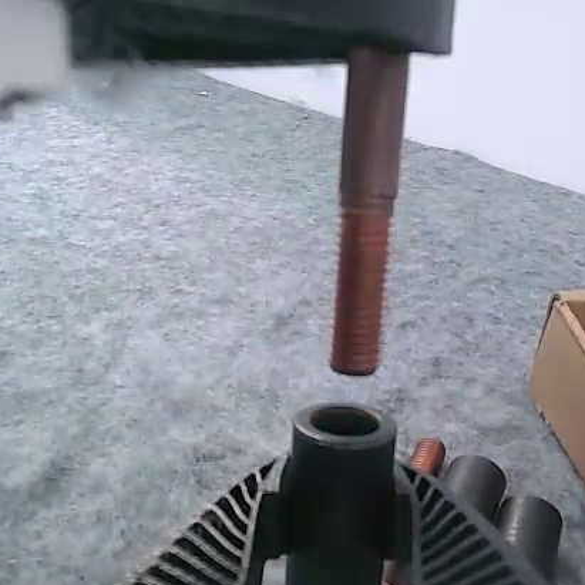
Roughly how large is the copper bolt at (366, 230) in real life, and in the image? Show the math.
Physical span ≈ 5.1 cm
Edges: (356, 375), (379, 50)
Apparent span = √((379 − 356)² + (375 − 50)²) = 326 px
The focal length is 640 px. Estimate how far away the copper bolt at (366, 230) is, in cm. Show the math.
Distance = focal length × physical span ÷ apparent span = 640 × 5.1 ÷ 326 = 10.0 cm
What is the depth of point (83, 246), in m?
0.318
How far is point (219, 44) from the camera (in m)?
0.098
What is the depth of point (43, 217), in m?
0.344
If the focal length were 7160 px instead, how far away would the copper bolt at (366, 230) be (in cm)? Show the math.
Distance = focal length × physical span ÷ apparent span = 7160 × 5.1 ÷ 326 = 112.0 cm
